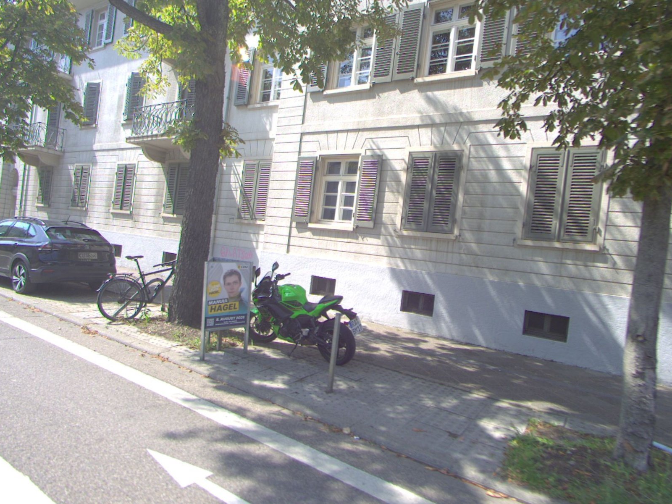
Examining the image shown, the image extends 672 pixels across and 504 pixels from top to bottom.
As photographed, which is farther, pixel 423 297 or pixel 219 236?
pixel 219 236

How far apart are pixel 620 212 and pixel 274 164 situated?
26.9ft

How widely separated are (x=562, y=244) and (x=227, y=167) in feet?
31.6

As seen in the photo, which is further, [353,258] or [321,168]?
[321,168]

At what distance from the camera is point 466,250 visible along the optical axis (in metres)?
8.44

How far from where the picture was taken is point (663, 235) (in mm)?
3416

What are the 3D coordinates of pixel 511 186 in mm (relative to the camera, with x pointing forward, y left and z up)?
(8020, -3440, 1228)

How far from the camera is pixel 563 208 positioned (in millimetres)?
7462

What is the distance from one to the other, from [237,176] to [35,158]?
44.6 ft

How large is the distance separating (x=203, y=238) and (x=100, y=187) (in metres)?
12.9

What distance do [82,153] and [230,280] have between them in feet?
53.2

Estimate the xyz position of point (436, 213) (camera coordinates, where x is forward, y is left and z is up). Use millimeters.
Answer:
(8814, -2162, 797)

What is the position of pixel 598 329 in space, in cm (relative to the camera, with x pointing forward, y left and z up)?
(700, -457, -129)

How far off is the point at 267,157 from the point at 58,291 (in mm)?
6054

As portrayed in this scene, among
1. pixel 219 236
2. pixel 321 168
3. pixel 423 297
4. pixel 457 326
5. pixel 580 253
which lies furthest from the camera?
pixel 219 236

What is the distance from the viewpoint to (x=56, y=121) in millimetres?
19596

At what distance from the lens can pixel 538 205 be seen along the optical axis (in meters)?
7.73

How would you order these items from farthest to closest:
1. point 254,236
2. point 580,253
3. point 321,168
point 254,236 → point 321,168 → point 580,253

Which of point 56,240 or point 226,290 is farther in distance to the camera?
point 56,240

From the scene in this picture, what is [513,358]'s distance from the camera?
24.0 feet

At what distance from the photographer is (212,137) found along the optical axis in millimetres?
6795

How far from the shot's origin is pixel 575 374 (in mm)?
6508

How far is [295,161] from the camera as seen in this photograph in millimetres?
11141
